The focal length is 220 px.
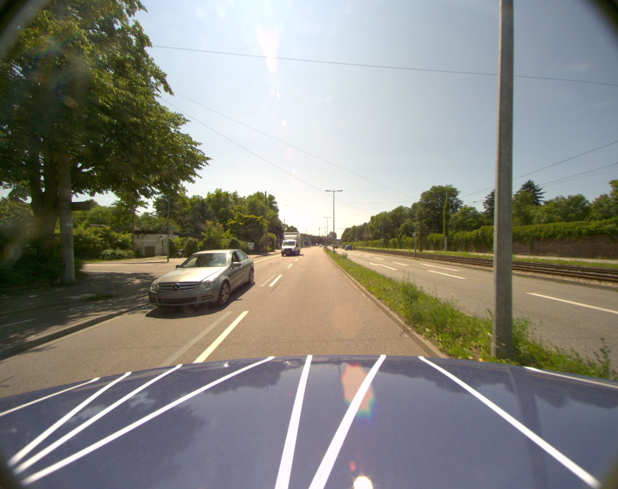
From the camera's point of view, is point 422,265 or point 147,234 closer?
point 422,265

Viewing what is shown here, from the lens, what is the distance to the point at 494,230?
253 cm

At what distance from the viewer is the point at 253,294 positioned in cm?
750

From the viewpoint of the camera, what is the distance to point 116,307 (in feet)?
20.6

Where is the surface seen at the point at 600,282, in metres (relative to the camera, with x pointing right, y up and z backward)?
(13.14, -1.58, -9.81)

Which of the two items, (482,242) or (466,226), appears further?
(466,226)

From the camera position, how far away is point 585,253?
742 inches

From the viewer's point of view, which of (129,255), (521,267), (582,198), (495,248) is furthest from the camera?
(582,198)

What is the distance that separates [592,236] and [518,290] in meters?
19.3

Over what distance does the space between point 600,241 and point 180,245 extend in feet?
135

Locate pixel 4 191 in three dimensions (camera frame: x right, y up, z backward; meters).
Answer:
(-16.53, 2.99, -11.75)

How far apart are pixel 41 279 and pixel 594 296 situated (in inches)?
759

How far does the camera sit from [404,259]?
23.7 metres

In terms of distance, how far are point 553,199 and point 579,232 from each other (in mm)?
60034

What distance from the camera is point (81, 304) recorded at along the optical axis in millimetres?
6600

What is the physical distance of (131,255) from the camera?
24607mm

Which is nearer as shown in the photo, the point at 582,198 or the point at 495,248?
the point at 495,248

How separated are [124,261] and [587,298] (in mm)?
32037

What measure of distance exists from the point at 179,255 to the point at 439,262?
2720 cm

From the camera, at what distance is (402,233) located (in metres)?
58.5

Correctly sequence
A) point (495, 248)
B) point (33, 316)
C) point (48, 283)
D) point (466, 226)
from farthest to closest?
point (466, 226) → point (48, 283) → point (33, 316) → point (495, 248)

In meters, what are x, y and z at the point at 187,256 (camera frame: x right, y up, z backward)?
(-14.60, -1.07, -25.71)

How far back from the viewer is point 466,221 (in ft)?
127
